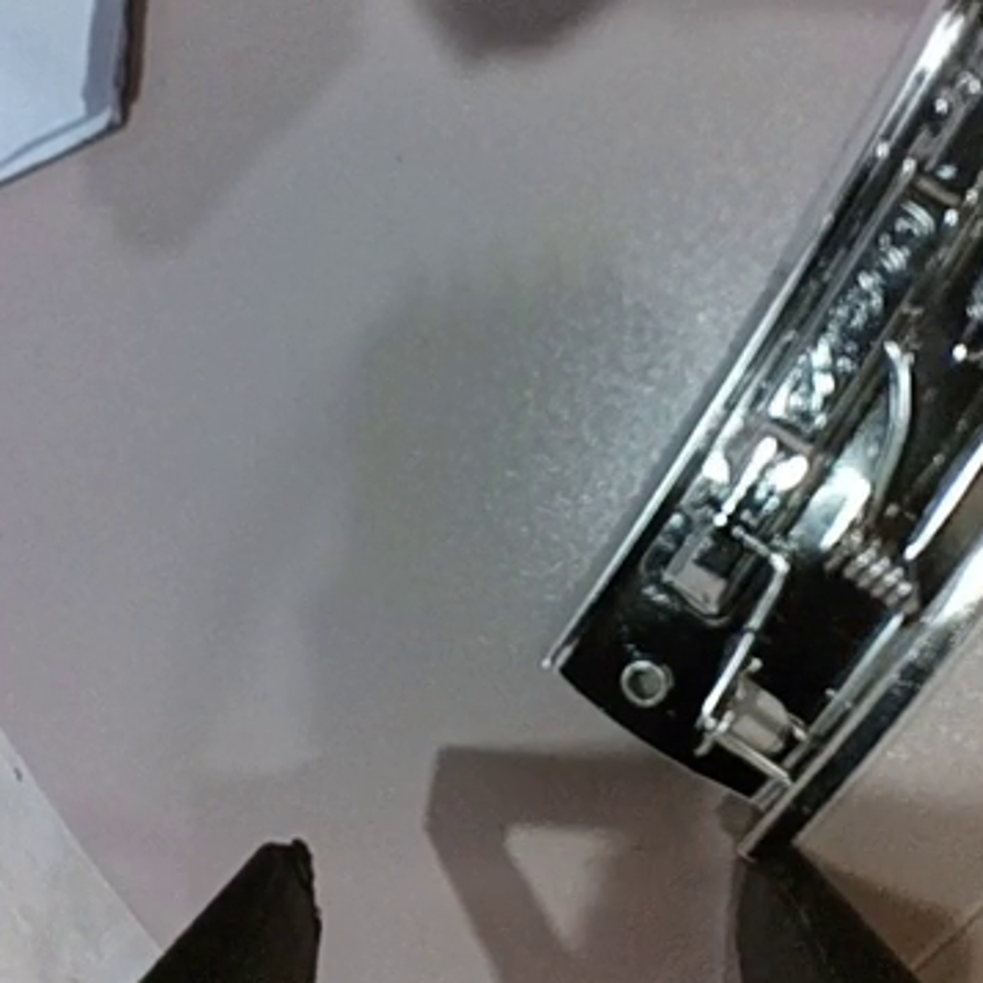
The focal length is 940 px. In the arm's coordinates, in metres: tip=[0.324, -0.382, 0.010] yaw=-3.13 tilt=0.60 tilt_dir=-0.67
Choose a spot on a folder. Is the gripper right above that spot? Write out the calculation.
Folder: at (345, 315)
Going straight down, the gripper lands at: (595, 828)
Gap right in the picture ≈ -0.038 m
Gap up in the picture ≈ 0.063 m
Picture right, in the arm's axes = (cos(yaw), sin(yaw)) = (cos(-3.13), sin(-3.13)) = (-1.000, -0.012)
Picture up, in the arm's axes = (-sin(yaw), cos(yaw)) = (0.012, -1.000)
Move = gap right × picture right + gap up × picture up = -0.038 × (-1.000, -0.012) + 0.063 × (0.012, -1.000) = (0.039, -0.063) m
Target = tip + move = (0.324, -0.382) + (0.039, -0.063) = (0.363, -0.445) m
Distance to move = √(0.039² + (-0.063)²) = 0.074 m
Lined up (within 0.02 m)? 0.074 ≥ 0.02, so no
